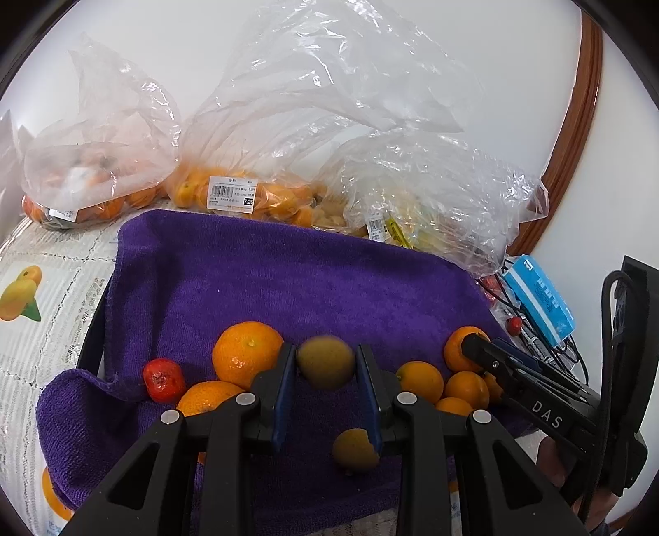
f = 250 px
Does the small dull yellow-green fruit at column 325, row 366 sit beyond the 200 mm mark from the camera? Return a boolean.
false
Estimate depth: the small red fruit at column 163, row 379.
I'd estimate 97 mm.
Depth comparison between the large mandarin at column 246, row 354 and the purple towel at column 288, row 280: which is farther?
The purple towel is further away.
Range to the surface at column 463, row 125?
Looks like 331 mm.
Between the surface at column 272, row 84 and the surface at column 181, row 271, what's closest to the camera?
The surface at column 272, row 84.
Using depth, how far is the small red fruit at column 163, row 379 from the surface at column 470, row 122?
roughly 529 mm
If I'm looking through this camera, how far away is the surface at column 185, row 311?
153 mm, roughly.
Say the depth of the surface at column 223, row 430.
It's 60 mm away.
